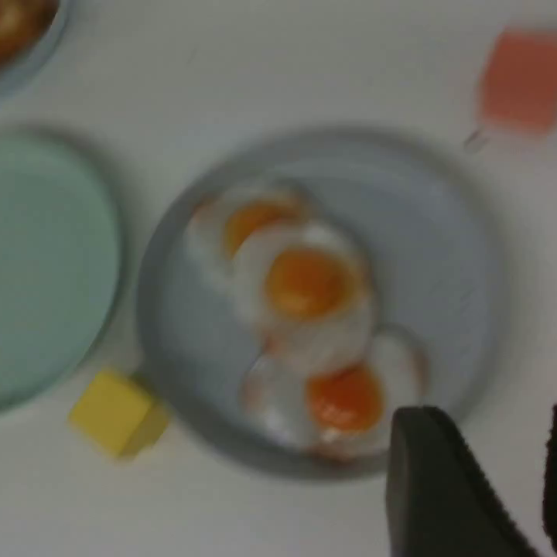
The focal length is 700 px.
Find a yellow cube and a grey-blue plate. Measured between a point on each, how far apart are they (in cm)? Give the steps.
Yellow cube: at (119, 415), depth ≈ 34.9 cm
Grey-blue plate: at (384, 188), depth ≈ 37.3 cm
Difference in the image plane ≈ 18.0 cm
Depth difference = 37.3 - 34.9 = 2.4 cm
Distance = sqrt(difference in the image plane^2 + depth difference^2) = sqrt(18.0^2 + 2.4^2) = 18.2 cm
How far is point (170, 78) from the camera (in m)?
0.437
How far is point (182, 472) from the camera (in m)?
0.366
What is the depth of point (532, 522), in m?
0.313
